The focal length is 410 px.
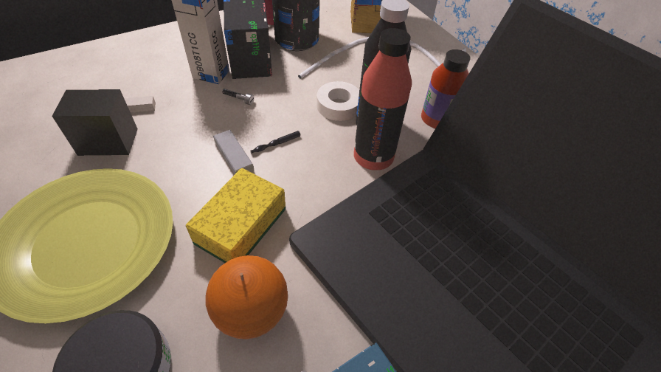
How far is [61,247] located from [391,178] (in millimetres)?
368

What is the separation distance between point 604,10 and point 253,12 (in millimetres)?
581

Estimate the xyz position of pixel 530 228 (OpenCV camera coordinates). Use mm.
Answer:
(221, 47, 455)

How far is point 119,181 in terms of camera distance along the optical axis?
475 millimetres

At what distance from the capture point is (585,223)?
417 millimetres

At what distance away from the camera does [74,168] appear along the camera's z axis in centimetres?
50.1

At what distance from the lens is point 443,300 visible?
1.318 feet

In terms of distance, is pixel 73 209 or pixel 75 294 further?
pixel 73 209

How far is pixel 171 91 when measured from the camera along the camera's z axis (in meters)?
0.60

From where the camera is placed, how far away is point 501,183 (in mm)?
469

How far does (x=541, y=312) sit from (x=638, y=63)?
9.68 inches

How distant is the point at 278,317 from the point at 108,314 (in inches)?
5.79

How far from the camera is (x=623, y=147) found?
0.39 m

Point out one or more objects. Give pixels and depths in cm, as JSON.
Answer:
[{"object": "box", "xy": [247, 38], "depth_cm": 57.3}, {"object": "bottle", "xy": [445, 85], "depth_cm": 51.8}, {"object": "bolt", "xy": [246, 97], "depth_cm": 57.5}, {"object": "plate", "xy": [80, 244], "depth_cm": 43.2}]

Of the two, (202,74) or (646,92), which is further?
(202,74)

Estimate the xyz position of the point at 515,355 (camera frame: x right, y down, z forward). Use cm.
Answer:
(16.7, 15.3, 37.1)

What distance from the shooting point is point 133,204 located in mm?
462

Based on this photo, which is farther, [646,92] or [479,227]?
[479,227]
